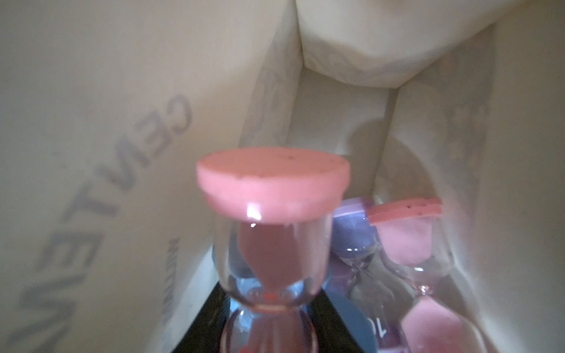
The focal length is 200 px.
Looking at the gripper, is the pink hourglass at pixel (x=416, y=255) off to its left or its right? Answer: right
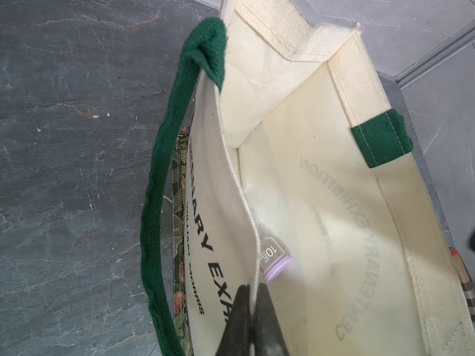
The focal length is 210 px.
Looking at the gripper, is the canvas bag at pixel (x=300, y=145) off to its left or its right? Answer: right
